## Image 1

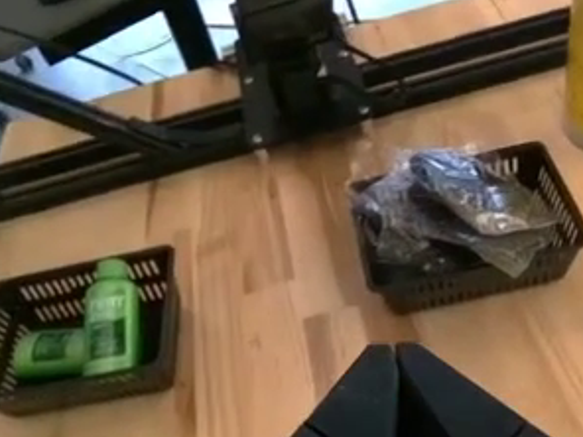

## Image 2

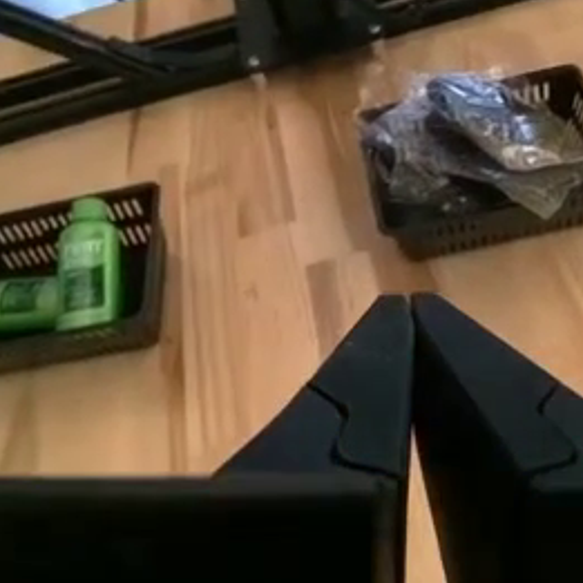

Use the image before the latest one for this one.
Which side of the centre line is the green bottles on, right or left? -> left
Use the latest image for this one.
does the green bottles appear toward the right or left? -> left
